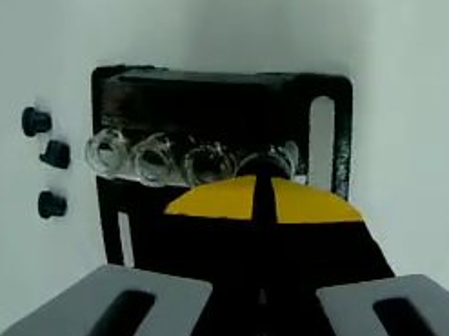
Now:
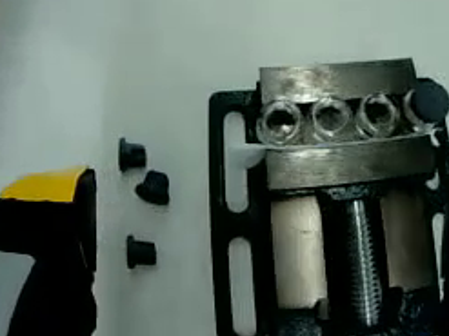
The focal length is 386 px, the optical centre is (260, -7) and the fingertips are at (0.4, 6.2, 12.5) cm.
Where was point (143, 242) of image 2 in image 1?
[57, 197]
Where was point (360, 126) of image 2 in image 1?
[183, 179]
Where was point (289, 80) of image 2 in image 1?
[126, 100]
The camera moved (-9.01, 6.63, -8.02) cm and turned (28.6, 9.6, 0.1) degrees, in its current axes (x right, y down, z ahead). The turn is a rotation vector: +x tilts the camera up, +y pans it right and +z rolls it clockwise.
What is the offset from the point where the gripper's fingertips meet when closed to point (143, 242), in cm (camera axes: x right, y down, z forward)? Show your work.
Same point in image 1: (57, 197)
Lens distortion: too large to triangulate
Estimated depth ≈ 16.1 cm
Right of the camera ≈ -6.0 cm
Down from the camera ≈ 12.8 cm
From the fingertips = (right, down, depth) − fingertips = (-6.0, 12.8, 16.1) − (0.4, 6.2, 12.5) = (-6.4, 6.6, 3.6) cm
If I closed now, would that point be between the fingertips? no
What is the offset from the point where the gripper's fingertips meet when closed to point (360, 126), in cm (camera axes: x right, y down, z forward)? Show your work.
Same point in image 1: (183, 179)
Lens distortion: large, but it mostly cancels out here
Without the rotation = (183, 179) rotated by (-28.6, -9.6, -0.1) degrees = (45, 564)
Shift in y = 564 − 126 = 438 px
Pixels from centre = 564 − (-7) = 571 px
Depth = (focal length × move down − pixels from centre × move ahead) / shift = (386 × 6.63 − 571 × (-8.02)) / 438 = (2559.18 − (-4579.42)) / 438 = 7138.6 / 438 = 16.3 cm
Right of the camera ≈ 4.5 cm
Down from the camera ≈ 6.0 cm
From the fingertips = (right, down, depth) − fingertips = (4.5, 6.0, 16.3) − (0.4, 6.2, 12.5) = (4.1, -0.2, 3.8) cm
If I closed now, would that point be between the fingertips? no
